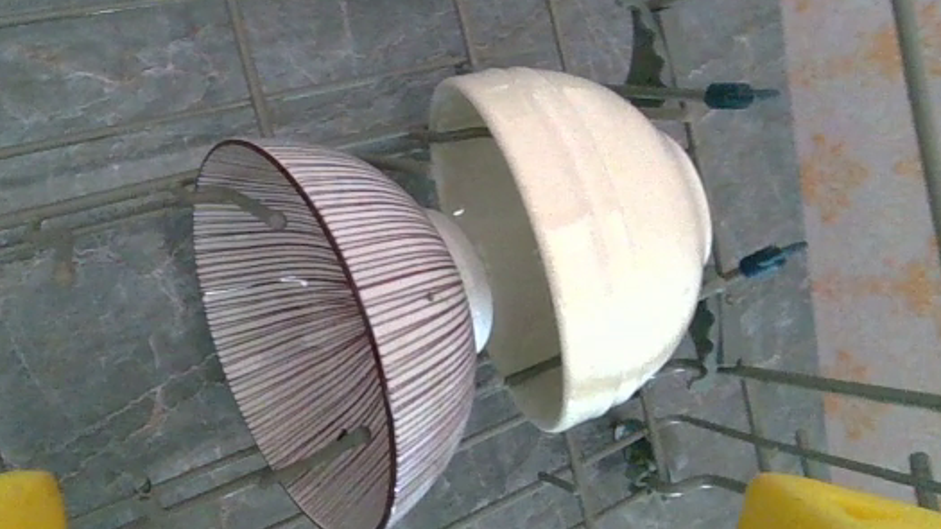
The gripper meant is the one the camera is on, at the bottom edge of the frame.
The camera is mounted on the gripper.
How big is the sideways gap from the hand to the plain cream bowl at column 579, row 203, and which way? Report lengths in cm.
4.4 cm to the right
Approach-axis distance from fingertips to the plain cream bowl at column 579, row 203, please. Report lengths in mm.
92 mm
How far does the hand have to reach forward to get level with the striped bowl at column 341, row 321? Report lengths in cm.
12.9 cm
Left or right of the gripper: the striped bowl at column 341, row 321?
left
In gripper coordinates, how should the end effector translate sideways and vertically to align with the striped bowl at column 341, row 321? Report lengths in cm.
2.0 cm to the left; 5.3 cm down
